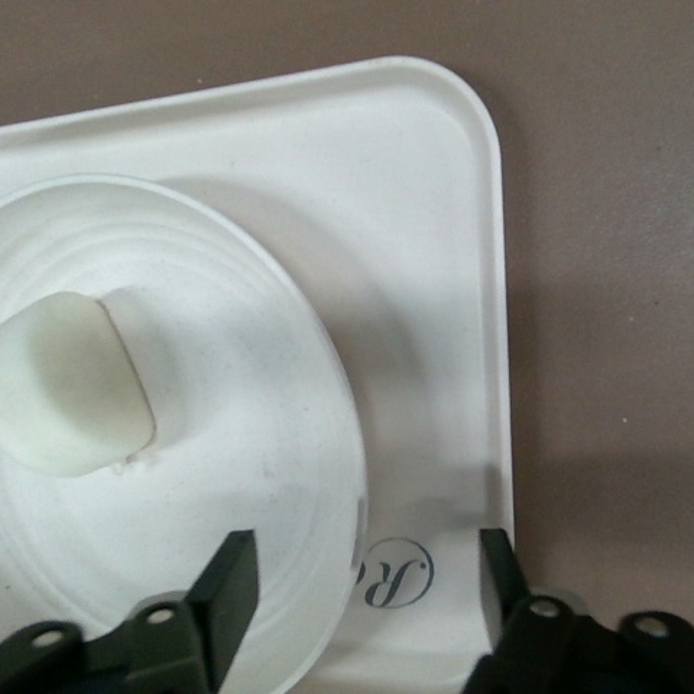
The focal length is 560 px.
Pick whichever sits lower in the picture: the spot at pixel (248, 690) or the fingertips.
The spot at pixel (248, 690)

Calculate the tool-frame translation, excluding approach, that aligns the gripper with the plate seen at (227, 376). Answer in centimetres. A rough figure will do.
Left by 5 cm and up by 4 cm

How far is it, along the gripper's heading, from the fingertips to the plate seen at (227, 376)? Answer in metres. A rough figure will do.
~0.05 m

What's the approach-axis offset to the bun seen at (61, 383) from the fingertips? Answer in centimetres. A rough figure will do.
~2 cm

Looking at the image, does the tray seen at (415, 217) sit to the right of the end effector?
Yes

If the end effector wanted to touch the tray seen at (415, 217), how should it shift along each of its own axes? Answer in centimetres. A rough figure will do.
Right by 1 cm, up by 10 cm and forward by 3 cm

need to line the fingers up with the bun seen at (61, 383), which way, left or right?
Left

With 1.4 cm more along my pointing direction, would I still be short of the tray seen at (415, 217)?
Yes

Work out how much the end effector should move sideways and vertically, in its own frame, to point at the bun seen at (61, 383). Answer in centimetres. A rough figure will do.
Left by 10 cm and up by 5 cm

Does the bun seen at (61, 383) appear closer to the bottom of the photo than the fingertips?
No

